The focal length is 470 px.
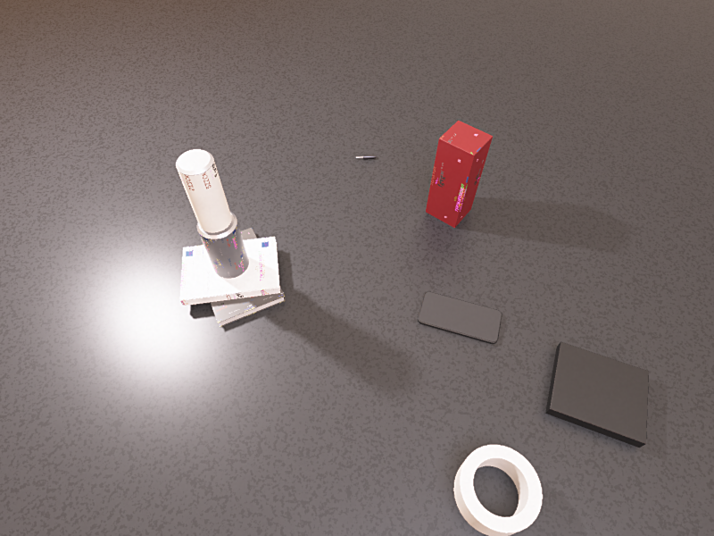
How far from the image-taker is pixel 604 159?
111.1cm

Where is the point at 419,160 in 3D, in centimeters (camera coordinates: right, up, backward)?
(14.8, 25.3, -110.4)

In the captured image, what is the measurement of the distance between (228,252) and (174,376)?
22.6 cm

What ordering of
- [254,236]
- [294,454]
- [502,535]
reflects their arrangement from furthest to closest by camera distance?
1. [254,236]
2. [294,454]
3. [502,535]

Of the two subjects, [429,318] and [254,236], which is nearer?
[429,318]

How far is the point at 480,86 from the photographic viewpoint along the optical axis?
4.199 feet

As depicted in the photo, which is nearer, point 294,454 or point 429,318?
point 294,454

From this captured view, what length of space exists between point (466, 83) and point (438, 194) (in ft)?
1.678

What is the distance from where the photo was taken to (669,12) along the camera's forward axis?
1.529m

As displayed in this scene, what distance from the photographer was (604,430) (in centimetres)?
72.3

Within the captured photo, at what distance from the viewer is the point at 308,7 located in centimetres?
152.8

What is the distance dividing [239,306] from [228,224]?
16.2cm

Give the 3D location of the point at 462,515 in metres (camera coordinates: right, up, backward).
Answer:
(0.150, -0.350, -0.667)

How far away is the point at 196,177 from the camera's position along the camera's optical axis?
0.663m

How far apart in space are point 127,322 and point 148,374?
117 millimetres

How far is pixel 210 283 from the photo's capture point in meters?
0.854

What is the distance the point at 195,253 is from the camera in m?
0.895

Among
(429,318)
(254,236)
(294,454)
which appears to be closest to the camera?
(294,454)

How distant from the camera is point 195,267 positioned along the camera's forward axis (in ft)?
2.871

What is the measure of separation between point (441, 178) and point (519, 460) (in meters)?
0.514

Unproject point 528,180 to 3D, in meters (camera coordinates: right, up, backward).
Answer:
(0.391, 0.200, -1.068)

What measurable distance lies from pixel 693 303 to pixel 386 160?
681 mm
